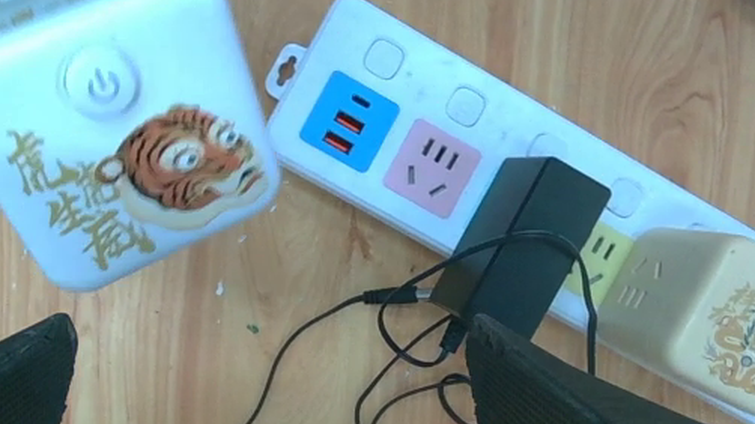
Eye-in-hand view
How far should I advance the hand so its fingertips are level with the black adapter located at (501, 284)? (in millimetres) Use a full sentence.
The remaining forward travel before the fingers are even with the black adapter located at (501, 284) is 66 mm.
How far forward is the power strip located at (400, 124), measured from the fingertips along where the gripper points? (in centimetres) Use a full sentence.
Looking down the gripper's axis, the fingertips are behind the power strip located at (400, 124) by 14.2 cm.
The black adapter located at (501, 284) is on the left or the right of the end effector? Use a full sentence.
With the gripper as reference, the black adapter located at (501, 284) sits to the right.
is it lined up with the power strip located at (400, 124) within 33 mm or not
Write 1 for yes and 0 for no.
0
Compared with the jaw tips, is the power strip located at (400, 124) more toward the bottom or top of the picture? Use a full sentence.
The power strip located at (400, 124) is nearer the top of the picture than the jaw tips.
